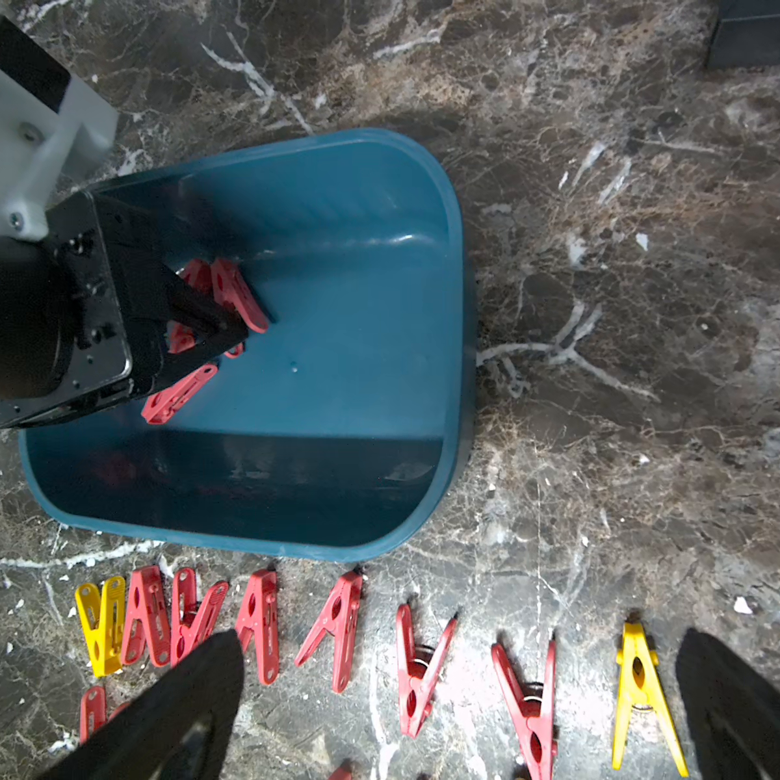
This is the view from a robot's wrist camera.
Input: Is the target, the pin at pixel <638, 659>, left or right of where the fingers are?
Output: right
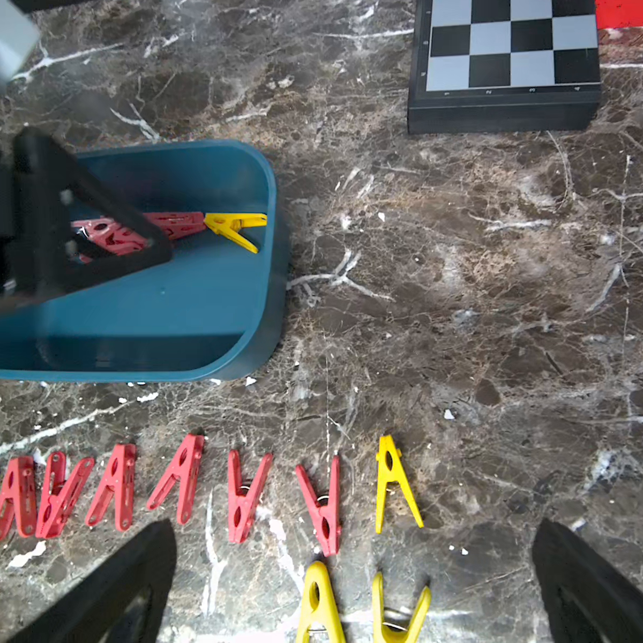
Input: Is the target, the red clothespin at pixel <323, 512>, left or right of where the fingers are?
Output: left
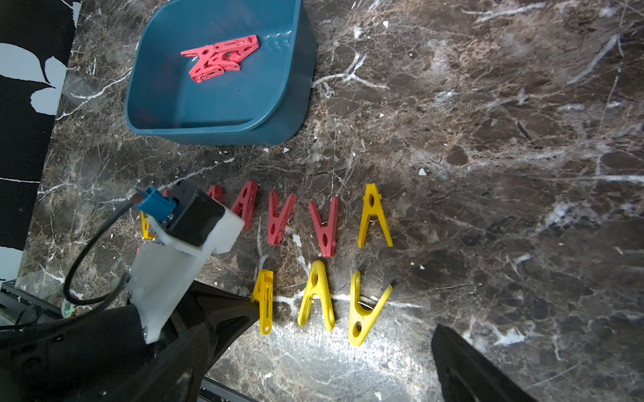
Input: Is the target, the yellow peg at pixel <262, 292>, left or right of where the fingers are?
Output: left
